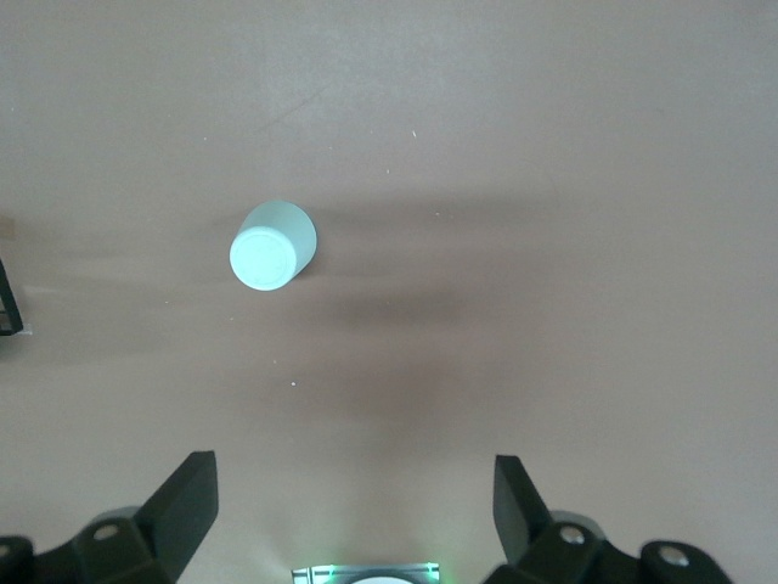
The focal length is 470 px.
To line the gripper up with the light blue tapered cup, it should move 85 millimeters left and 74 millimeters up.
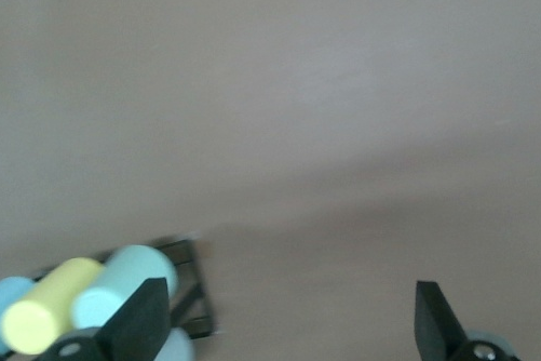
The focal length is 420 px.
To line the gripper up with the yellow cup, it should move 271 millimeters left and 147 millimeters down.
